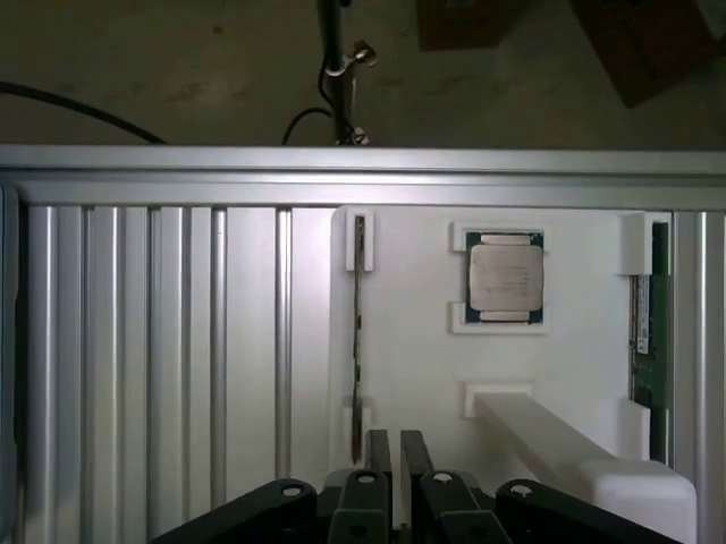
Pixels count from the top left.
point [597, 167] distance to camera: 276 mm
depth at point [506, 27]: 1087 mm
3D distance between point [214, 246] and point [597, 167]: 243 mm
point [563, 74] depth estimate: 1156 mm
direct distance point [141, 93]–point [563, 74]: 1088 mm
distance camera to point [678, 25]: 935 mm
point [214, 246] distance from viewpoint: 275 mm
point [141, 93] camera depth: 1122 mm
